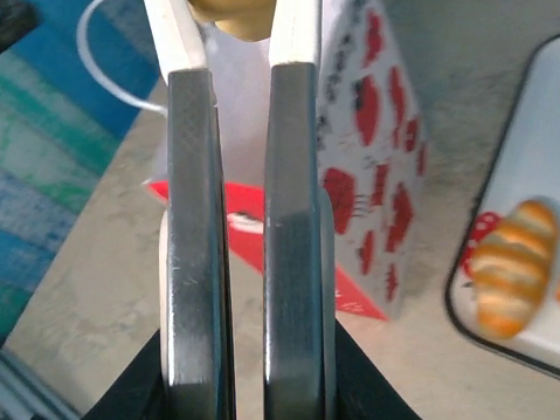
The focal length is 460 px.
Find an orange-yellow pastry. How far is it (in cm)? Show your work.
Location: (512, 260)
Edge pixels: (493, 337), (525, 202)
Apparent span = √((525 − 493)² + (337 − 202)²) = 139 px
Actual span ≈ 12.8 cm
Depth = focal length × actual span / apparent span = 460 × 12.8 / 139 = 42.4 cm
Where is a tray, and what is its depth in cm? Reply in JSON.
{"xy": [555, 155], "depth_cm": 44.9}
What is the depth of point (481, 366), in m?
0.399
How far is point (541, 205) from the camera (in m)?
0.413
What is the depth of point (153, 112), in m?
0.822
